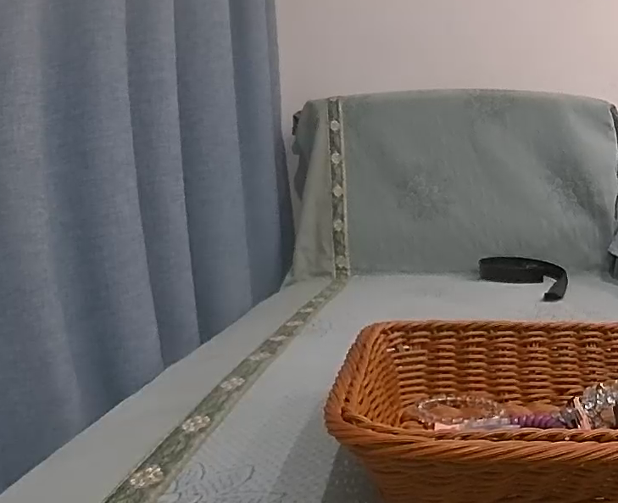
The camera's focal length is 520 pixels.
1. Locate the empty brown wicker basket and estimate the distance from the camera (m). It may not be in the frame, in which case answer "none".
none
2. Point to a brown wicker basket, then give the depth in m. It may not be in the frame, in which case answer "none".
column 579, row 472, 0.193 m
